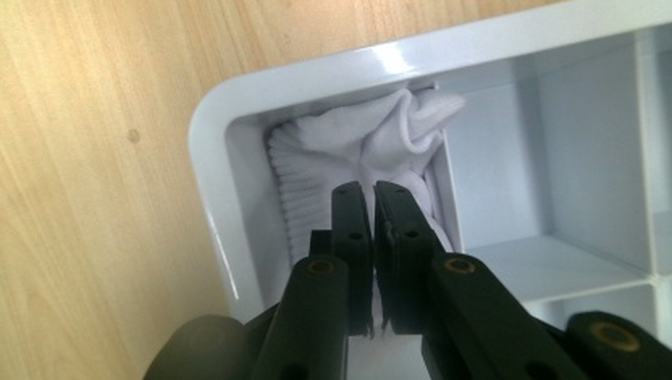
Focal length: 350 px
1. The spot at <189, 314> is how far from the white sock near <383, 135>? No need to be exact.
148 mm
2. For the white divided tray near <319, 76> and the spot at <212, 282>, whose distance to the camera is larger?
the spot at <212, 282>
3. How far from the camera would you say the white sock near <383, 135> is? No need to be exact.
87 mm
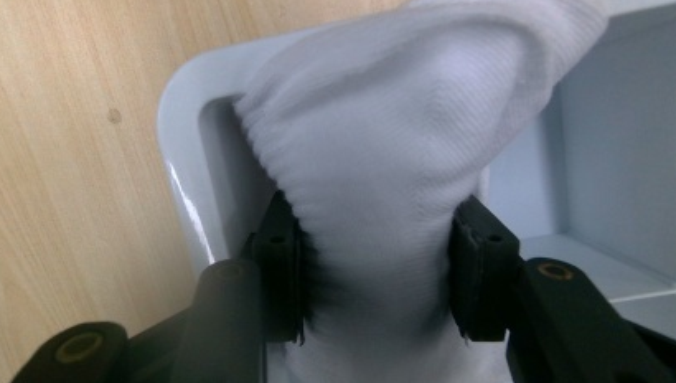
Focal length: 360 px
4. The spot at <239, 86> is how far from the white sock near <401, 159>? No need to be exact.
37 mm
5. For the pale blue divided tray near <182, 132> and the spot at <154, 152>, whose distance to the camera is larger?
the spot at <154, 152>
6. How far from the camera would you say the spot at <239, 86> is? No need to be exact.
71 mm
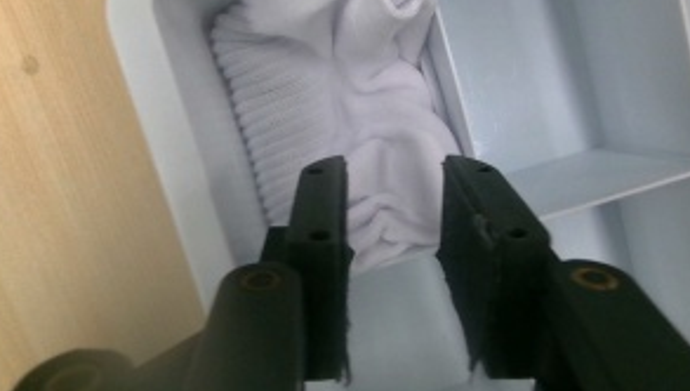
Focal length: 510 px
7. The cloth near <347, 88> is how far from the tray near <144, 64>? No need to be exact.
61 mm
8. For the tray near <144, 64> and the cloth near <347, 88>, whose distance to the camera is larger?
the cloth
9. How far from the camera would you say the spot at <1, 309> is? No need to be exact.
191 mm
